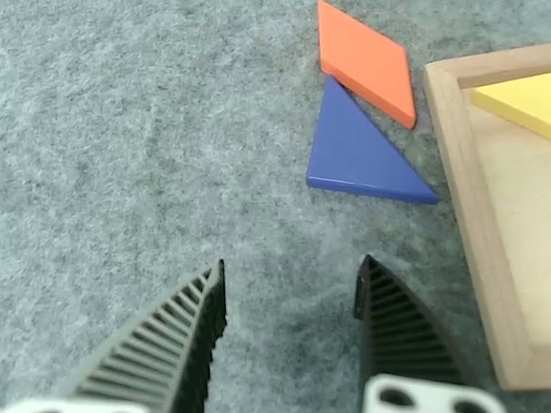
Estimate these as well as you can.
Estimate the camera's range to point (381,404). No need to be exact.
about 7 cm
How far into the scene is point (120,281), counting from the camera? No need to be exact.
about 17 cm
Camera distance of point (81,99)? No need to be exact.
about 20 cm
How far off is point (258,105) from whoever took this picture? No need to be exact.
about 19 cm
